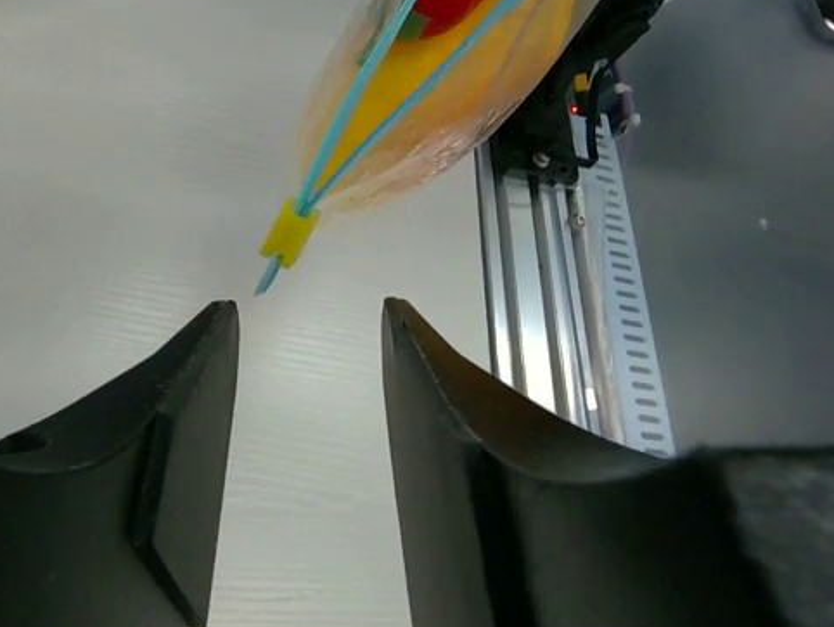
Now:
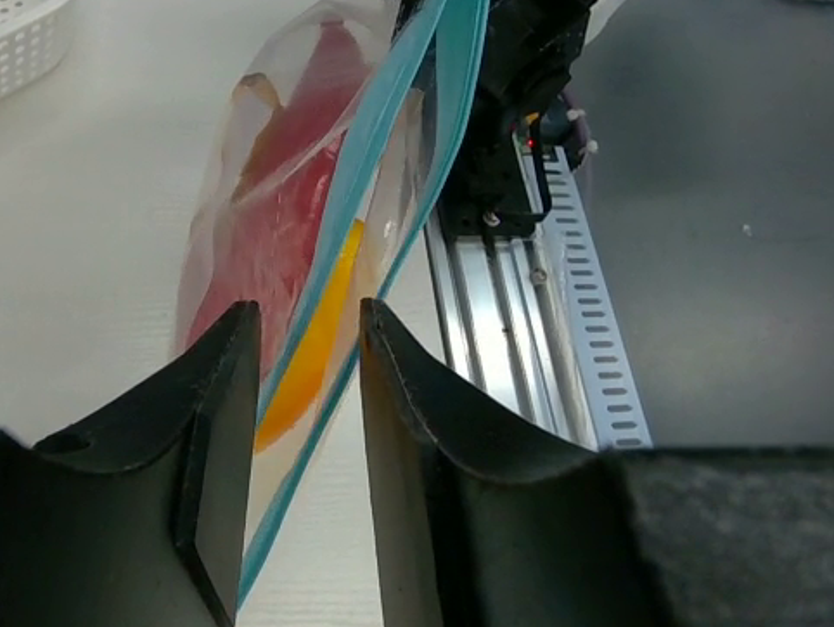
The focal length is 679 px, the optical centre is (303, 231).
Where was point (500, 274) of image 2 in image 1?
[542, 213]
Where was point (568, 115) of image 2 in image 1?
[615, 88]
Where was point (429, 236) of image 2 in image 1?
[480, 166]
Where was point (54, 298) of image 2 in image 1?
[119, 140]
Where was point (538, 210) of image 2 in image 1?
[585, 157]
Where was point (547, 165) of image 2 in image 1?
[593, 127]
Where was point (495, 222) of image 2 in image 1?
[544, 163]
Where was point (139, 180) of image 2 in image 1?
[214, 52]
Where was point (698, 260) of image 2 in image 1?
[718, 241]
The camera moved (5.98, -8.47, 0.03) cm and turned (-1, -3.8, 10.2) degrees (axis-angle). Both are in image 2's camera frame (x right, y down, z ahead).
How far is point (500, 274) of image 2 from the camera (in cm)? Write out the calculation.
In image 1: (542, 213)
Lens distortion: small
Without the rotation = (542, 213) rotated by (1, 3.8, -10.2) degrees = (586, 153)
Parallax in y = 153 - 274 = -121 px
Pixels from centre = 153 - 231 = -78 px
Depth = (focal length × move down - pixels from centre × move ahead) / parallax = (679 × (-8.47) - (-78) × 0.03) / (-121) = (-5751.13 - (-2.34)) / (-121) = -5748.79 / (-121) = 47.5 cm
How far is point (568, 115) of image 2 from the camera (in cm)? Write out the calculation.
In image 1: (615, 88)
Lens distortion: small
Without the rotation = (615, 88) rotated by (1, 3.8, -10.2) degrees = (640, 12)
Parallax in y = 12 - 115 = -103 px
Pixels from centre = 12 - 231 = -219 px
Depth = (focal length × move down - pixels from centre × move ahead) / parallax = (679 × (-8.47) - (-219) × 0.03) / (-103) = (-5751.13 - (-6.57)) / (-103) = -5744.56 / (-103) = 55.8 cm
